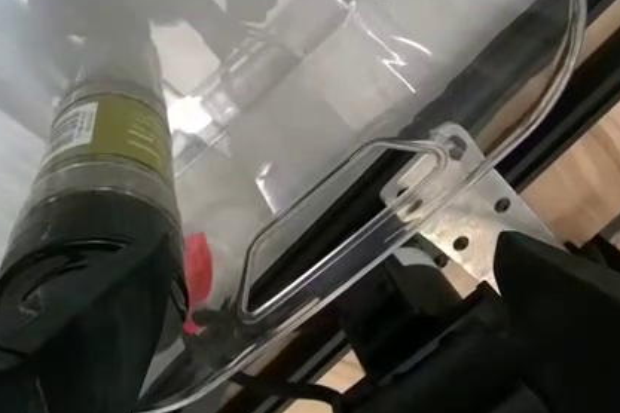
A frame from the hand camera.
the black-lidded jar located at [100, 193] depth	4.8 inches
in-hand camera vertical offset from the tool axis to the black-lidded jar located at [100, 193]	up 0.3 inches
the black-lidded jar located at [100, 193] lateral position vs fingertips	left 2.4 inches
